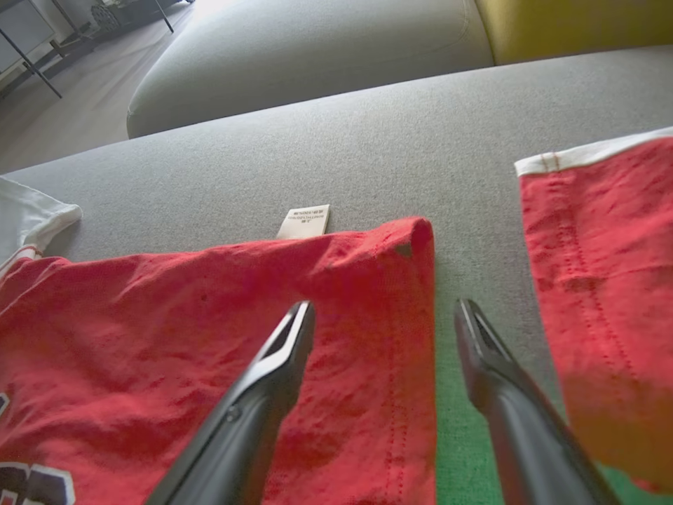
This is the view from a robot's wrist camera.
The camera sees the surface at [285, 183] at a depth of 25cm.
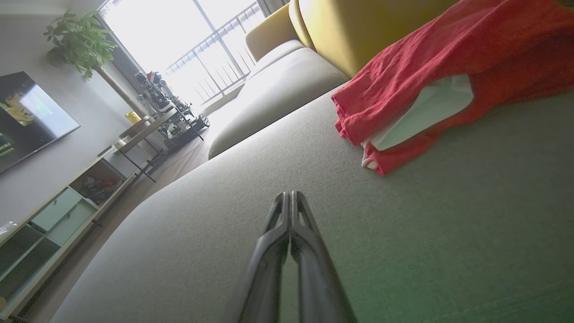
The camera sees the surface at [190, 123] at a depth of 306cm.
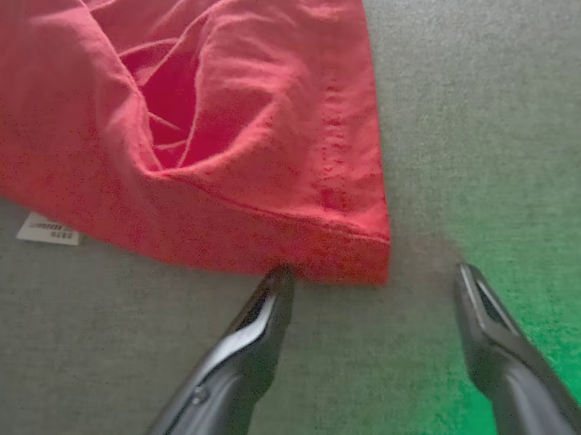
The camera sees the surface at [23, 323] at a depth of 14cm.
